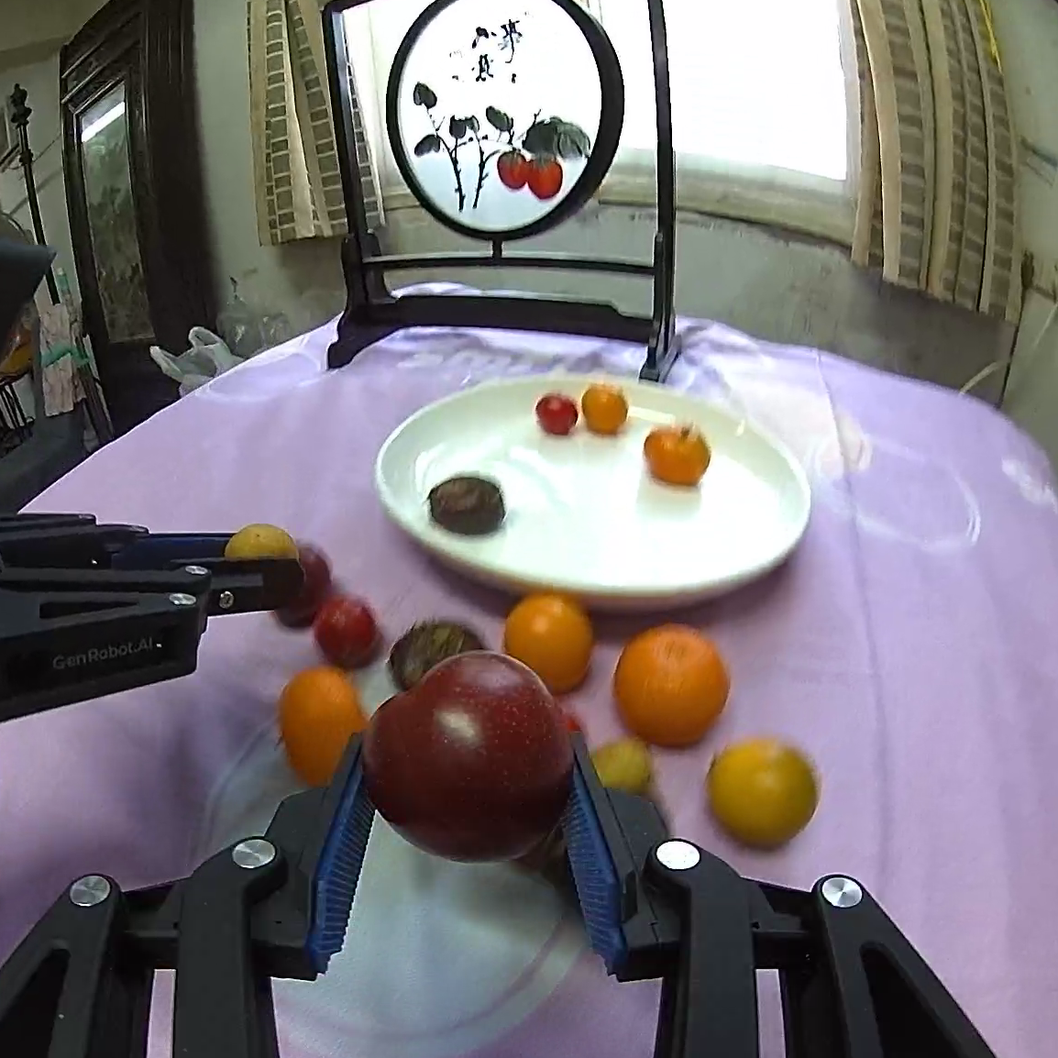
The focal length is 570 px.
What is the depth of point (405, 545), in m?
0.318
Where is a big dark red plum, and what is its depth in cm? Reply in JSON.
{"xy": [469, 756], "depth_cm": 9.4}
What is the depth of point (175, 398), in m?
1.422
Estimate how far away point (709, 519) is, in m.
0.308
